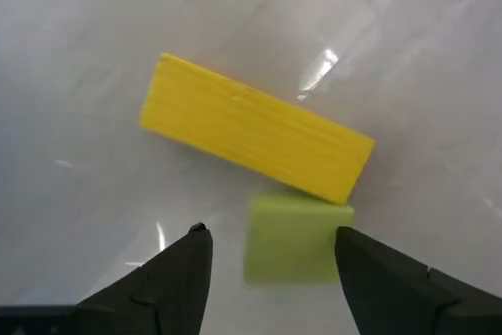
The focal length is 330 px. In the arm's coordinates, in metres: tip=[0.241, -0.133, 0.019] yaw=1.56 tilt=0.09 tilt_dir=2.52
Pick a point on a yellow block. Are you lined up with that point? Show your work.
Yellow block: at (253, 126)
Going straight down, the gripper lands at: (275, 239)
Error right in the picture ~ -0.007 m
Error up in the picture ~ 0.038 m
Picture right, in the arm's axes = (cos(yaw), sin(yaw)) = (cos(1.56), sin(1.56)) = (0.011, 1.000)
Picture up, in the arm's axes = (-sin(yaw), cos(yaw)) = (-1.000, 0.011)
Move = error right * picture right + error up * picture up = -0.007 * (0.011, 1.000) + 0.038 * (-1.000, 0.011) = (-0.038, -0.007) m
Goal = tip + move = (0.241, -0.133) + (-0.038, -0.007) = (0.203, -0.140) m
Distance to move = sqrt((-0.038)**2 + (-0.007)**2) = 0.039 m
Lined up (within 0.02 m)? 0.039 >= 0.02, so no
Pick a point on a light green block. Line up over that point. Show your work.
Light green block: at (292, 238)
Going straight down, the gripper lands at: (275, 239)
Error right in the picture ~ 0.005 m
Error up in the picture ~ 0.001 m
Picture right, in the arm's axes = (cos(yaw), sin(yaw)) = (cos(1.56), sin(1.56)) = (0.011, 1.000)
Picture up, in the arm's axes = (-sin(yaw), cos(yaw)) = (-1.000, 0.011)
Move = error right * picture right + error up * picture up = 0.005 * (0.011, 1.000) + 0.001 * (-1.000, 0.011) = (-0.001, 0.005) m
Goal = tip + move = (0.241, -0.133) + (-0.001, 0.005) = (0.240, -0.128) m
Distance to move = sqrt((-0.001)**2 + 0.005**2) = 0.005 m
Lined up already (within 0.02 m)? 0.005 < 0.02, so yes
